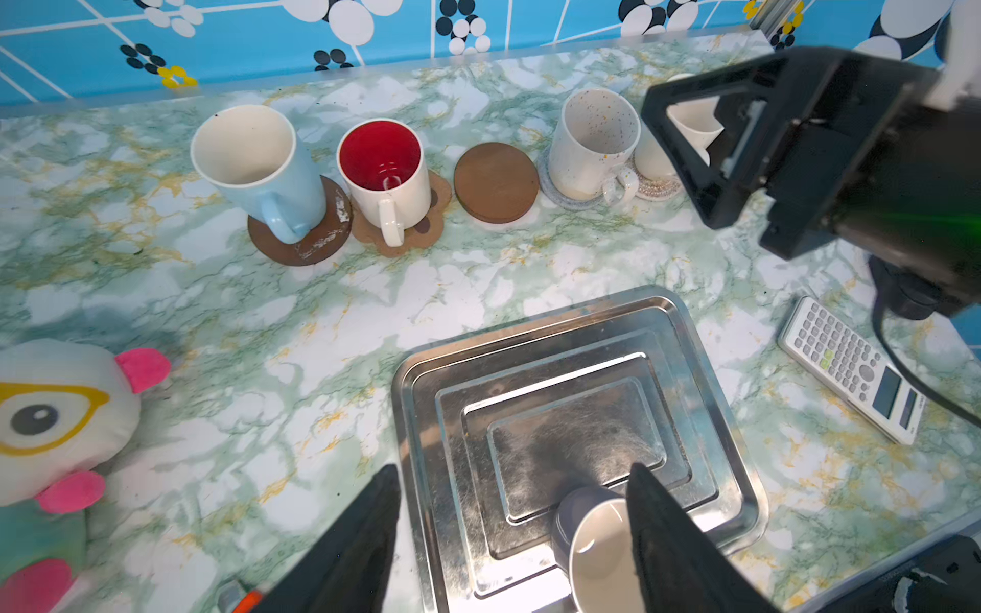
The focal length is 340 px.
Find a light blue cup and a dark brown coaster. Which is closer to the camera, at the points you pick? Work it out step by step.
Light blue cup: at (250, 156), depth ~ 34.5 cm
Dark brown coaster: at (495, 175), depth ~ 44.8 cm
Compare the depths: 34.5 < 44.8
Closer to the camera: light blue cup
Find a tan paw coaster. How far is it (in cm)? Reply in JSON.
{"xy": [424, 233], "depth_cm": 41.8}
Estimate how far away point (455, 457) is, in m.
0.347
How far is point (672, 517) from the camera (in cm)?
7.4
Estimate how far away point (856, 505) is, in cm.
37.5
